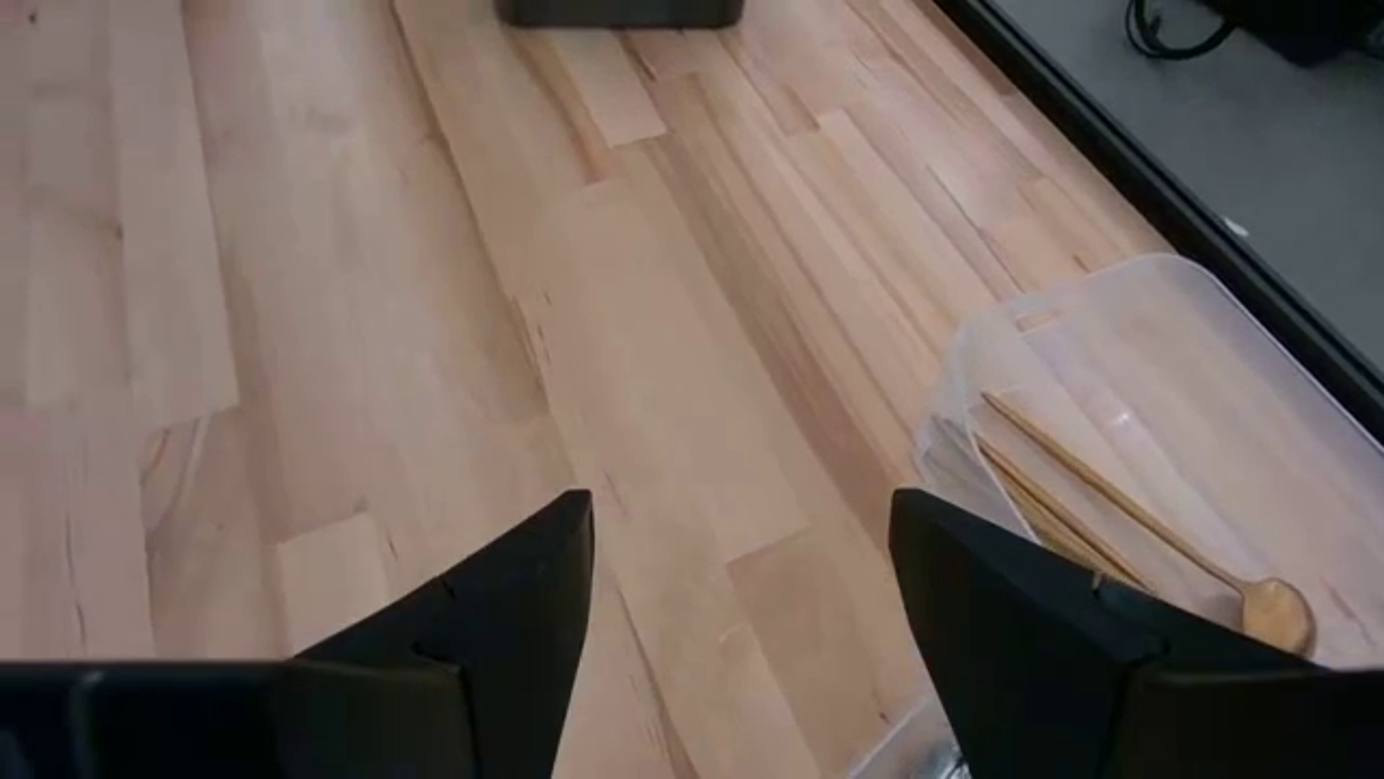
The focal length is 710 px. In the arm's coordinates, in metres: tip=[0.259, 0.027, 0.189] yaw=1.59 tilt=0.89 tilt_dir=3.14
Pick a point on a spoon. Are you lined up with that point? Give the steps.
Spoon: pixel (1276, 619)
Where the gripper would land, going straight down: (694, 696)
Offset right in the image ≈ 0.255 m
Offset up in the image ≈ 0.032 m
Image right, in the arm's axes = (cos(yaw), sin(yaw)) = (cos(1.59), sin(1.59)) = (-0.019, 1.000)
Image up, in the arm's axes = (-sin(yaw), cos(yaw)) = (-1.000, -0.019)
Move = offset right * image right + offset up * image up = 0.255 * (-0.019, 1.000) + 0.032 * (-1.000, -0.019) = (-0.037, 0.254) m
Goal = tip + move = (0.259, 0.027) + (-0.037, 0.254) = (0.222, 0.281) m
Distance to move = sqrt((-0.037)^2 + 0.254^2) = 0.257 m
Lined up (within 0.02 m)? 0.257 >= 0.02, so no
